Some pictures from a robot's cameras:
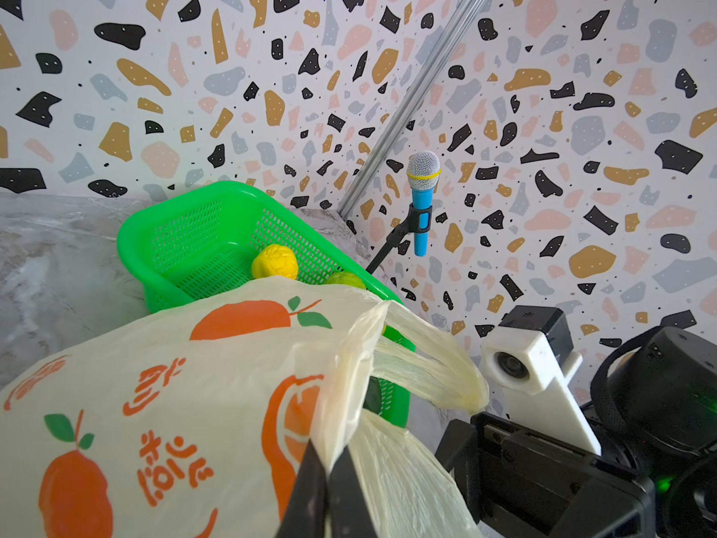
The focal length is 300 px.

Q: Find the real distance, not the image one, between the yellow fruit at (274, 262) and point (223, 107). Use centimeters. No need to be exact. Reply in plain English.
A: roughly 25 cm
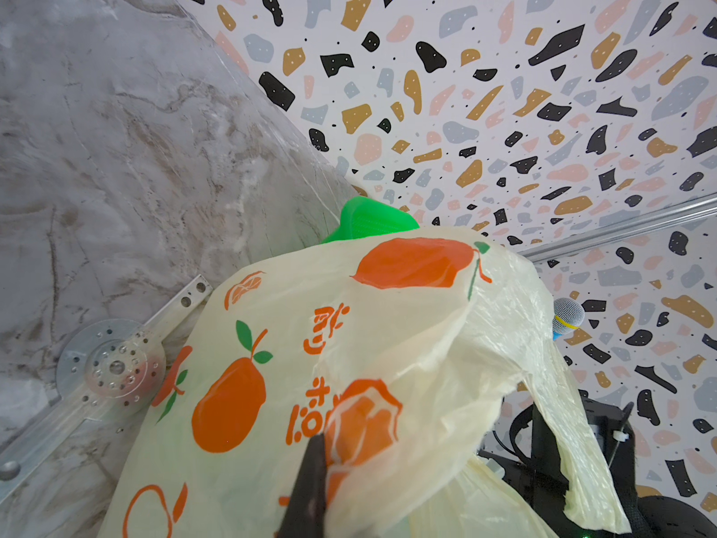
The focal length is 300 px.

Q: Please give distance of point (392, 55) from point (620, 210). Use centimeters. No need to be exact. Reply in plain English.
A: Around 60 cm.
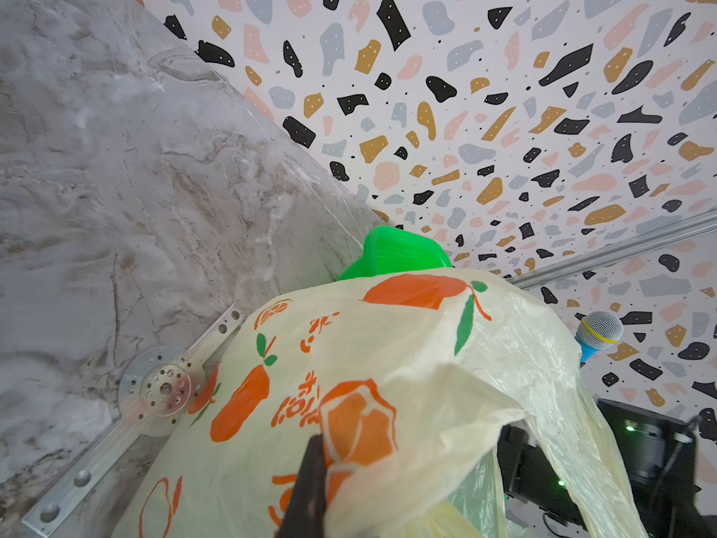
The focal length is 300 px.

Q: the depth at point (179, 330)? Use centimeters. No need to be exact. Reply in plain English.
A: About 26 cm.
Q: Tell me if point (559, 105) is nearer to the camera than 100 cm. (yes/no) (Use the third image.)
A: Yes.
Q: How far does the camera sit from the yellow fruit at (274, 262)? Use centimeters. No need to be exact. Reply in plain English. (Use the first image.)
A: 45 cm.
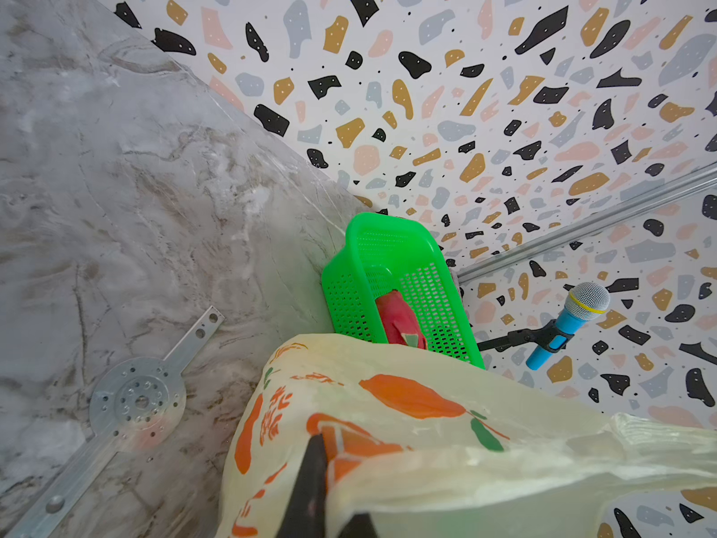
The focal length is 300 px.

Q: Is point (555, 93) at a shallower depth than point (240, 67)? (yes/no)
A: No.
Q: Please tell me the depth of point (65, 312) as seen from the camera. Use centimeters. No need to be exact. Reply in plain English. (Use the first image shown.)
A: I'd say 29 cm.
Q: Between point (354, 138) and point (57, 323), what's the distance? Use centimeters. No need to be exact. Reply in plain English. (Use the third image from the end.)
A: roughly 47 cm
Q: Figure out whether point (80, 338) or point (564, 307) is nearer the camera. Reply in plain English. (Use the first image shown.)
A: I'd say point (80, 338).
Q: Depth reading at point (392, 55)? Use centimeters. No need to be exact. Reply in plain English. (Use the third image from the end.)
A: 43 cm.
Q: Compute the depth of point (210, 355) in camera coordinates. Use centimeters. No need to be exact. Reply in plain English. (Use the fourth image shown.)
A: I'd estimate 28 cm.
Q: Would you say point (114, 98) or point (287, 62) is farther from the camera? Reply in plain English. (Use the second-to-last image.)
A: Point (287, 62).
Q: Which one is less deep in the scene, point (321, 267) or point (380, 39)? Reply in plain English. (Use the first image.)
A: Looks like point (321, 267).
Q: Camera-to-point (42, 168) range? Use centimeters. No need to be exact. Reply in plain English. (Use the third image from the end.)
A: 20 cm, roughly.
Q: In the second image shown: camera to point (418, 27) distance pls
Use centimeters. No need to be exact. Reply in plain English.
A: Maybe 41 cm.
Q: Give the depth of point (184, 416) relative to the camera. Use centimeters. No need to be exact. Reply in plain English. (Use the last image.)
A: 24 cm, roughly.
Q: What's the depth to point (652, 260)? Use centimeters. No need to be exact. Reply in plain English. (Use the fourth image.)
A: It's 69 cm away.
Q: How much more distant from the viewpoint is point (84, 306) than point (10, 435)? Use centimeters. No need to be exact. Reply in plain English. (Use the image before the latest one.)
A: Roughly 5 cm farther from the camera.
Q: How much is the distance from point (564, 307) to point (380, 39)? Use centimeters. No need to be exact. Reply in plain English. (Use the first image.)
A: 61 cm
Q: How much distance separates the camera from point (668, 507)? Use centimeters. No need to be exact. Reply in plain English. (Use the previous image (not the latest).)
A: Roughly 28 cm.
